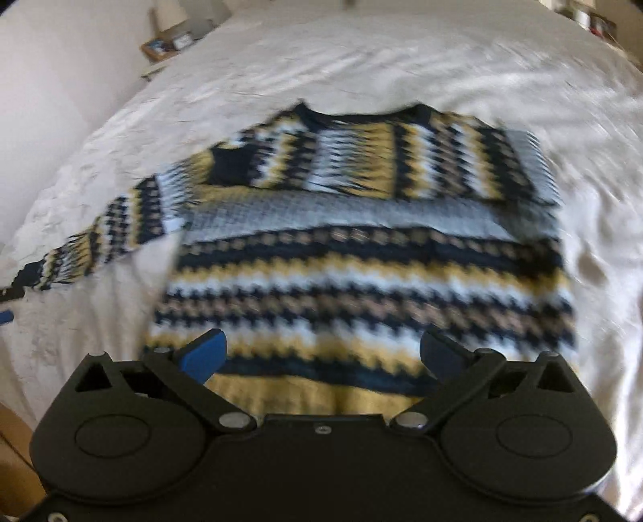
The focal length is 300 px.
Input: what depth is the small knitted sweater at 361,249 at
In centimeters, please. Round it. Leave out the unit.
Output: 25
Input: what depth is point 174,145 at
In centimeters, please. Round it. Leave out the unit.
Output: 43
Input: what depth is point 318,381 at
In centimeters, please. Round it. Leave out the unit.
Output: 20
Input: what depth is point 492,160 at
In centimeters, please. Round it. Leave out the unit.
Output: 27
